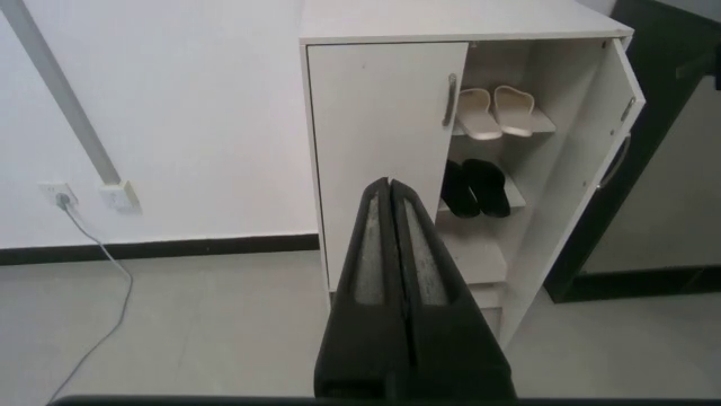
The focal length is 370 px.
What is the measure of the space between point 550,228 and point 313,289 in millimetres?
592

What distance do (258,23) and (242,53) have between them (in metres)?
0.066

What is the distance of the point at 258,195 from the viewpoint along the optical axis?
94.4 cm

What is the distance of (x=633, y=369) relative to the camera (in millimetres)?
853

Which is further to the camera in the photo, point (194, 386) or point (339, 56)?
point (194, 386)

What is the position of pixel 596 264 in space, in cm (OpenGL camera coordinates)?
(55.0, -12.9, -85.0)

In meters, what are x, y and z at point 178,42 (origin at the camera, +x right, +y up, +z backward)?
(-0.333, 0.309, -0.689)

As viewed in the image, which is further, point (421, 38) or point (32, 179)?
point (32, 179)

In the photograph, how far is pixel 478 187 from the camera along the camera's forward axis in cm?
80.2

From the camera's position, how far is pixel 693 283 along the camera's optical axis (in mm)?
976

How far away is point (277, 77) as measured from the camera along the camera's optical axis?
74.2cm

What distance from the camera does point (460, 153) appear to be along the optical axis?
0.893m

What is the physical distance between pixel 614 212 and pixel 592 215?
57 mm

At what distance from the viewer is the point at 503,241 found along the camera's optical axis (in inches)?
35.65

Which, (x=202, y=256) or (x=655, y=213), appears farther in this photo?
(x=202, y=256)

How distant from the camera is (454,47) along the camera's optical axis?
48.8 cm

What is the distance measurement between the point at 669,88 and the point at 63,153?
46.72 inches

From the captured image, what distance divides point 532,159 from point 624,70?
27.4 cm

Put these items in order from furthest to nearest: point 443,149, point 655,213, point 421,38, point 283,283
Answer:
point 283,283 → point 655,213 → point 443,149 → point 421,38

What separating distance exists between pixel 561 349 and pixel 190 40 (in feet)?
3.434

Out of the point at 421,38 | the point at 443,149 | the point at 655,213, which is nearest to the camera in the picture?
the point at 421,38

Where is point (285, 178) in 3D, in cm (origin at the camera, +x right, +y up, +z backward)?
(-17.8, 7.2, -91.4)

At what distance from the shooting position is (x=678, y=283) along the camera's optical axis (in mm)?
969
